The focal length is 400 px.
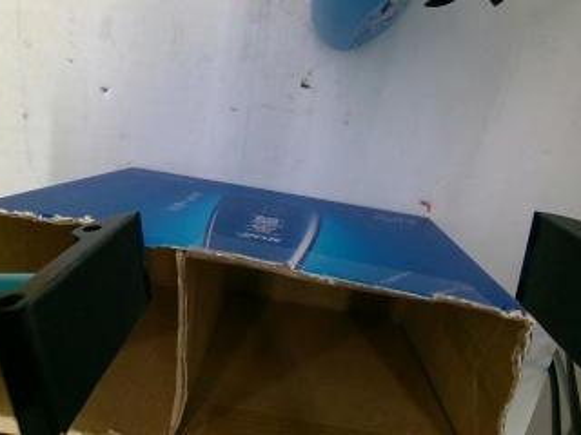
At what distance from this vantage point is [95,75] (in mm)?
305

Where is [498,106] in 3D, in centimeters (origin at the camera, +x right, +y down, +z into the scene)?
(16.0, -8.6, 29.8)

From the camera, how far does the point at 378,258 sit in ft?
0.64

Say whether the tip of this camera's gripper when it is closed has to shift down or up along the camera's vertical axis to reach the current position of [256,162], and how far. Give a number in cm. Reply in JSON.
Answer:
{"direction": "up", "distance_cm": 5.2}

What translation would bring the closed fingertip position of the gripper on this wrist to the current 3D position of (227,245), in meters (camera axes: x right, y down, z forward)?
(-0.039, 0.005, 0.060)

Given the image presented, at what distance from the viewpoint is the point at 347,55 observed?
293mm

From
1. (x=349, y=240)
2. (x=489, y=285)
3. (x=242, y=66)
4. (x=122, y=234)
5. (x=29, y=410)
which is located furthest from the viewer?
(x=242, y=66)

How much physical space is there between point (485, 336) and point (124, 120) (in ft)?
0.96

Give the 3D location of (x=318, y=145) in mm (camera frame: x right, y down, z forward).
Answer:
(22, -56, 311)

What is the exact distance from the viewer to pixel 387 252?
0.21 meters

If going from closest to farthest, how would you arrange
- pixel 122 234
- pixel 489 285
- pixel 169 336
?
pixel 122 234 → pixel 489 285 → pixel 169 336

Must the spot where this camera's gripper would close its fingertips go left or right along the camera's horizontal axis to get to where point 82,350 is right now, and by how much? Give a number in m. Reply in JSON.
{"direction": "left", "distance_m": 0.049}

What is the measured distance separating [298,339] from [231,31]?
233mm

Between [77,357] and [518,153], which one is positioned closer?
[77,357]

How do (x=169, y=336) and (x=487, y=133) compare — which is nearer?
(x=169, y=336)

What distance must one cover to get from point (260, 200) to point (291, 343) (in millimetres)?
104

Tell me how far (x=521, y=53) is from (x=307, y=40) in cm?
16.0

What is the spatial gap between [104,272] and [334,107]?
25.3 cm

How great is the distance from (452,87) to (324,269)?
0.682 ft

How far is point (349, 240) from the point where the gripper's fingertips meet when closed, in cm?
10.5

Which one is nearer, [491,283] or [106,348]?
[106,348]

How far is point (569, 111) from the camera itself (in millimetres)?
297

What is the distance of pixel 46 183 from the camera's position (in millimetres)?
328

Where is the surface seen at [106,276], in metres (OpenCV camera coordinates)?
(-0.037, 0.012, 0.080)

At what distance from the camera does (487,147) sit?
0.31m

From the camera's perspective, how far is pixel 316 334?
298 mm

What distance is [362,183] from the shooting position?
0.32m
